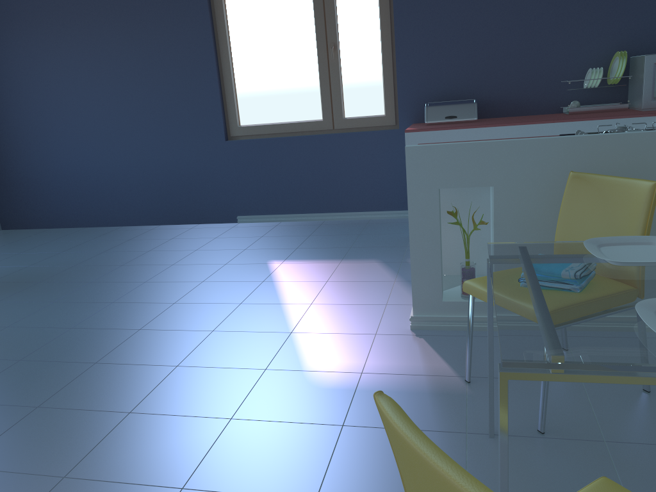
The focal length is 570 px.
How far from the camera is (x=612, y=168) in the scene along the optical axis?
2154 mm

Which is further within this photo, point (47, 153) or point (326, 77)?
point (47, 153)

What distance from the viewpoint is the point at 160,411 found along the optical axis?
79.2 inches

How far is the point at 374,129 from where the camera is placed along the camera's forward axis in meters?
4.56

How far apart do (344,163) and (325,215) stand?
472 millimetres

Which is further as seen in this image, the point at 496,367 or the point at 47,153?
the point at 47,153

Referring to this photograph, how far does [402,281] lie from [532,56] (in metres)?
2.12

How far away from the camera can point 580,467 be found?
60.7 inches

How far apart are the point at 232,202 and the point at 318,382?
308 centimetres

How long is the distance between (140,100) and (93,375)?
3184 millimetres

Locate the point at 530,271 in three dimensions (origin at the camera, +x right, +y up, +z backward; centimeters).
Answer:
(48, -6, -134)

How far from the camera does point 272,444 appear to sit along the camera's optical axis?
5.79 ft

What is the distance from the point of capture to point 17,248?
473cm

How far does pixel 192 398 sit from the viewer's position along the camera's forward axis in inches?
82.1

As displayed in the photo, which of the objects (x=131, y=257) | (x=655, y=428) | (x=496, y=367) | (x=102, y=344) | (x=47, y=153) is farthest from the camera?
(x=47, y=153)

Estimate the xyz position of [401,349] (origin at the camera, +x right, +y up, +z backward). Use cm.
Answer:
(30, -42, -233)

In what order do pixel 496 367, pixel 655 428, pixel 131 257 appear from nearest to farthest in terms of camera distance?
pixel 655 428 < pixel 496 367 < pixel 131 257

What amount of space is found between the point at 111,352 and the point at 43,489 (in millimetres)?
934

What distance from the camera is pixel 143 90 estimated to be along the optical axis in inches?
191

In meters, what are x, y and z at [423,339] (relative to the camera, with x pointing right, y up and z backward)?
(0.40, -0.39, -2.41)

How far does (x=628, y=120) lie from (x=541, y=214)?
175 centimetres

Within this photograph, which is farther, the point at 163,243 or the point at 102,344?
the point at 163,243

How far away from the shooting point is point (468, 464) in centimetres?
159
